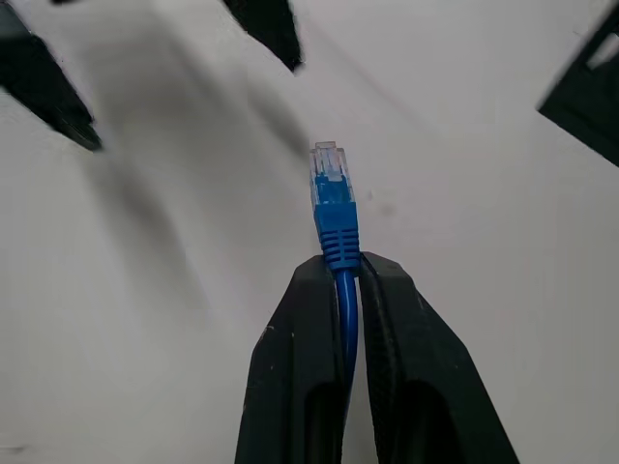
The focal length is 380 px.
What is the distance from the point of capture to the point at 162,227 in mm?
166

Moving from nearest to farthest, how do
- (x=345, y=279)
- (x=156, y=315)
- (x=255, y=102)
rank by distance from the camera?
(x=345, y=279), (x=156, y=315), (x=255, y=102)

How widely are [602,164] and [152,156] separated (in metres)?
0.246

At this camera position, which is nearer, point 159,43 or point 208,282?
point 208,282

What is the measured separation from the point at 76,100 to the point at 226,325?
0.295ft

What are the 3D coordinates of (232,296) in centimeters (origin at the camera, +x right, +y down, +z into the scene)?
(-2.8, 2.5, 15.1)

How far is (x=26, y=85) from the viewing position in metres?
0.106

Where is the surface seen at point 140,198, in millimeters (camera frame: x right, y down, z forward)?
(-74, -15, 173)

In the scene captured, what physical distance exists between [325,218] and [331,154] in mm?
24

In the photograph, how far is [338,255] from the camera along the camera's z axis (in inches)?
3.65

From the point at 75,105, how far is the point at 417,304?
0.368 ft

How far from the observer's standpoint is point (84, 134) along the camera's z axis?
0.393 ft

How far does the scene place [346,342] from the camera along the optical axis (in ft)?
0.276

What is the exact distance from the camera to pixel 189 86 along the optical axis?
0.696 feet

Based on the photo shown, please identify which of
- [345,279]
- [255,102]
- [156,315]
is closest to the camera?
[345,279]

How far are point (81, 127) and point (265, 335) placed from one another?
9.4 centimetres

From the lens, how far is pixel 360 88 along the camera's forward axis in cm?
22.6

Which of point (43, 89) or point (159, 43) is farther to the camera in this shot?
point (159, 43)

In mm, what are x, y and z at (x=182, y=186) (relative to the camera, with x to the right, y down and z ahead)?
(-57, -22, 179)

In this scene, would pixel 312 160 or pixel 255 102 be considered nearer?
pixel 312 160

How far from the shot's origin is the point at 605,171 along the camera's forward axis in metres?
0.213

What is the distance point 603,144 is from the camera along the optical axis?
0.212m

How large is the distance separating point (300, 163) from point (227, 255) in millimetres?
62
